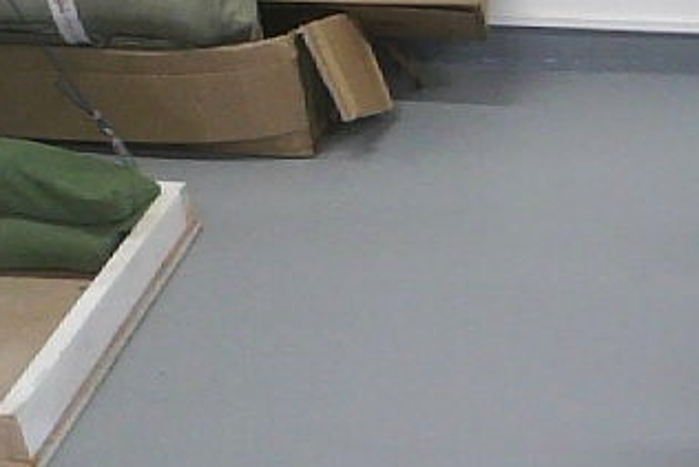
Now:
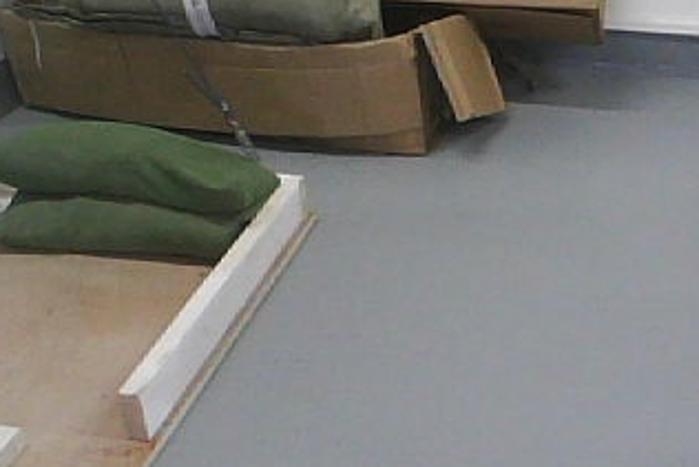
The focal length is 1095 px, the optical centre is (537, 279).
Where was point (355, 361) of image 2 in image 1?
[245, 368]
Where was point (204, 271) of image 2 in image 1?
[83, 284]
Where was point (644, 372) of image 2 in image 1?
[537, 362]
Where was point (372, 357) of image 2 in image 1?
[263, 362]
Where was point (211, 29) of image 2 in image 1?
[81, 37]
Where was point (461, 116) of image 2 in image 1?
[347, 116]
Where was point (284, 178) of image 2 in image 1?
[164, 185]
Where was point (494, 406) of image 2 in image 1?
[388, 404]
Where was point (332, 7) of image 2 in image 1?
[208, 10]
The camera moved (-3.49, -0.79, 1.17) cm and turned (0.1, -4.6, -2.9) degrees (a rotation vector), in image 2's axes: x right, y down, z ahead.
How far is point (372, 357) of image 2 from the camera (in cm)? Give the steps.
Same point in image 1: (263, 362)
Lens distortion: small
Without the rotation = (263, 362) rotated by (-0.1, 4.6, 2.9) degrees = (351, 351)
Parallax in x = 351 - 372 = -21 px
Pixels from centre = 351 - 537 = -186 px
Depth = (focal length · move right - pixels from centre · move ahead) / parallax = (1095 · (-3.49) - (-186) · 1.17) / (-21) = (-3821.55 - (-217.62)) / (-21) = -3603.93 / (-21) = 171.6 cm
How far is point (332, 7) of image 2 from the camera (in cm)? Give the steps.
Same point in image 1: (208, 10)
Lens distortion: small
Without the rotation = (208, 10) rotated by (-0.1, 4.6, 2.9) degrees = (315, 4)
Parallax in x = 315 - 332 = -17 px
Pixels from centre = 315 - 537 = -222 px
Depth = (focal length · move right - pixels from centre · move ahead) / parallax = (1095 · (-3.49) - (-222) · 1.17) / (-17) = (-3821.55 - (-259.74)) / (-17) = -3561.81 / (-17) = 209.5 cm
